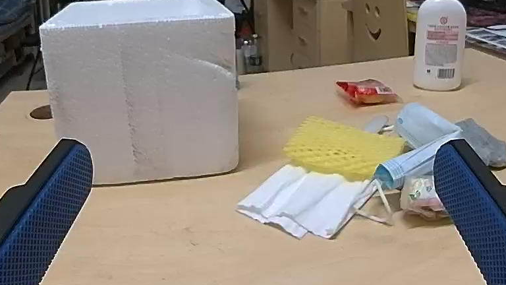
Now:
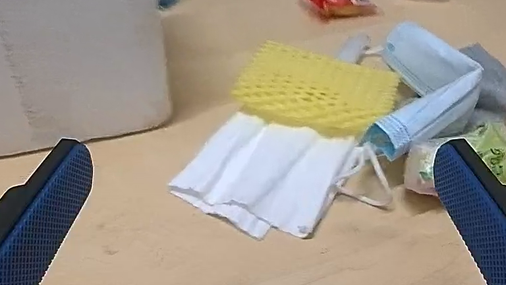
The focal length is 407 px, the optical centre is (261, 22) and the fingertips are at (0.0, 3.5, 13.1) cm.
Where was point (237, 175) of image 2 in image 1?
[286, 200]
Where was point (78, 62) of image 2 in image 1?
[178, 120]
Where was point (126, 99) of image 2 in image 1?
[208, 150]
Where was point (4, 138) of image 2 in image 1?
[112, 170]
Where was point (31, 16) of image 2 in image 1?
[150, 84]
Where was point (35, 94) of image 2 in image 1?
[143, 139]
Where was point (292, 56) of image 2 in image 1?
[328, 127]
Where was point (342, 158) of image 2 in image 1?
[359, 192]
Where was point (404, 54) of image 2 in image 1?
[409, 125]
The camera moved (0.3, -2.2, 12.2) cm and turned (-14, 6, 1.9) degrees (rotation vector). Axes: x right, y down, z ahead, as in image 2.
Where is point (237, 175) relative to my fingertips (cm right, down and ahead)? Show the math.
Same point in image 1: (286, 200)
Lens distortion: too large to triangulate
Estimated depth ≈ 22.9 cm
Right of the camera ≈ -1.4 cm
Down from the camera ≈ 9.0 cm
Offset = (right, down, depth) - fingertips = (-1.4, 9.0, 22.9) - (0.0, 3.5, 13.1) = (-1.4, 5.5, 9.8) cm
Would closing now pinch that exact spot? no
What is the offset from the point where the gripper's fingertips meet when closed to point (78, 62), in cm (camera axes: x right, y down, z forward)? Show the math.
Same point in image 1: (178, 120)
Lens distortion: too large to triangulate
Estimated depth ≈ 23.7 cm
Right of the camera ≈ -11.6 cm
Down from the camera ≈ 2.5 cm
Offset = (right, down, depth) - fingertips = (-11.6, 2.5, 23.7) - (0.0, 3.5, 13.1) = (-11.6, -1.0, 10.6) cm
Would closing now pinch that exact spot? no
